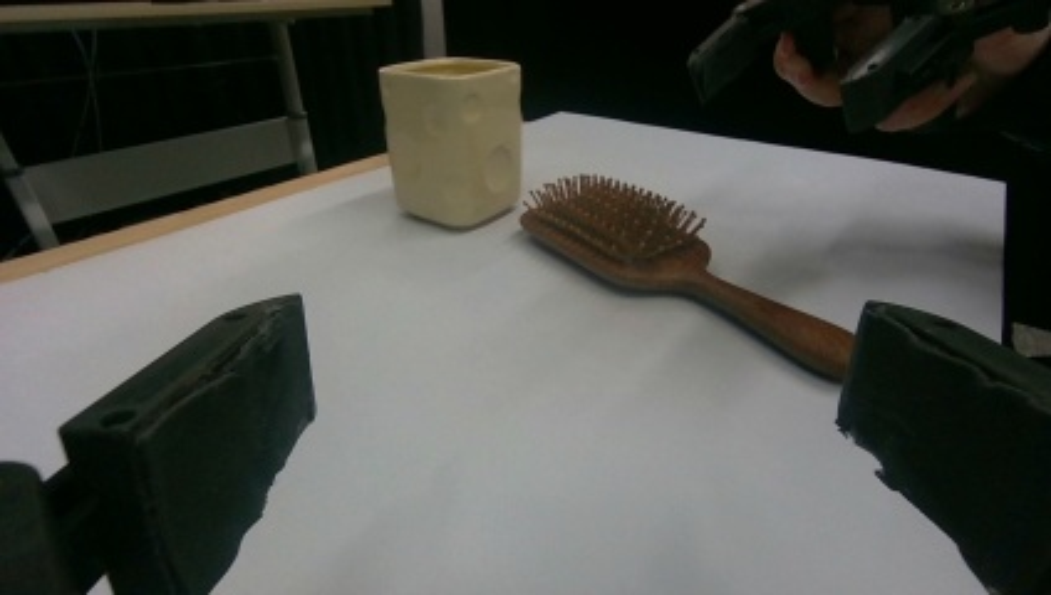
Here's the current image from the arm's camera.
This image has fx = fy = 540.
What's the distance to the brush from the camera position? Measure in mm. Return JSON. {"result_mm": 345}
Give your best guess for how wide the cup is. Measure in mm. Return JSON. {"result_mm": 99}
dist the brush at (620, 229) to the cup at (452, 140)? Measure in mm. Return JSON. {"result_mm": 129}
